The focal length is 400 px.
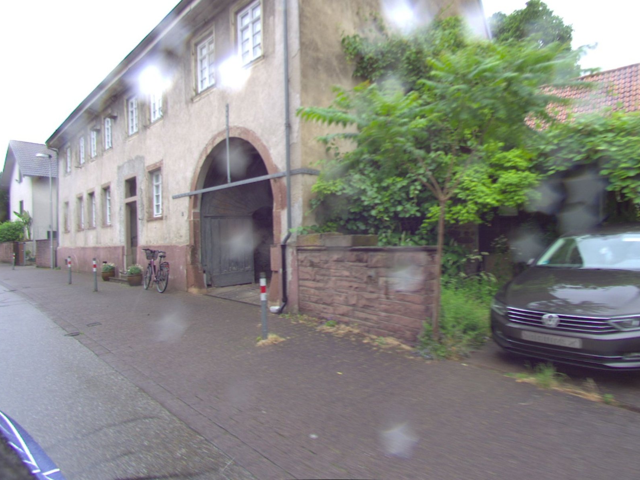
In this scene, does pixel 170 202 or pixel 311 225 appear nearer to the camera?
pixel 311 225

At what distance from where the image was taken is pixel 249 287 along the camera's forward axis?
1081cm

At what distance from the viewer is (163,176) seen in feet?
39.3

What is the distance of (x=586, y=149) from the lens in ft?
22.2

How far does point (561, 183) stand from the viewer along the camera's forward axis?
8317 mm

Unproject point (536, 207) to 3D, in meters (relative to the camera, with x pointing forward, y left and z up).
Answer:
(8.29, -4.59, 0.67)

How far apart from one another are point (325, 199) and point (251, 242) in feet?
14.6

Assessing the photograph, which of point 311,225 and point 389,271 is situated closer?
point 389,271

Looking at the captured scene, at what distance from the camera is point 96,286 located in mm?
13111

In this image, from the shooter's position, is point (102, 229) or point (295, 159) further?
point (102, 229)

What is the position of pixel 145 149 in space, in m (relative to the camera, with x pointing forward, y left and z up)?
(13.04, 5.59, 2.84)

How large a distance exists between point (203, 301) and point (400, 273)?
565cm

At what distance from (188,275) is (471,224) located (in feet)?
23.6

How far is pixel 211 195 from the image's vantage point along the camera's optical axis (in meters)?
11.0

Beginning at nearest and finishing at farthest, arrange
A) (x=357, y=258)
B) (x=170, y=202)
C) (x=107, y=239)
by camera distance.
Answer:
(x=357, y=258) < (x=170, y=202) < (x=107, y=239)

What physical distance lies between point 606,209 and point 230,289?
29.6ft

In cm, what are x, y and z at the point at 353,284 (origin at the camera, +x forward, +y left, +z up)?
(597, -50, -65)

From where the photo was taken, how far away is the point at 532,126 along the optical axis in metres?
4.38

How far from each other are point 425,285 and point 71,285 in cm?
1314

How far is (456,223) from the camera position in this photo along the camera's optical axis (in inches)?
335

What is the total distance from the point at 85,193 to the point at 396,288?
58.0ft

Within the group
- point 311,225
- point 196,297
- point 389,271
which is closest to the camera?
point 389,271

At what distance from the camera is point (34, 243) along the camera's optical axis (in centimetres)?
3102
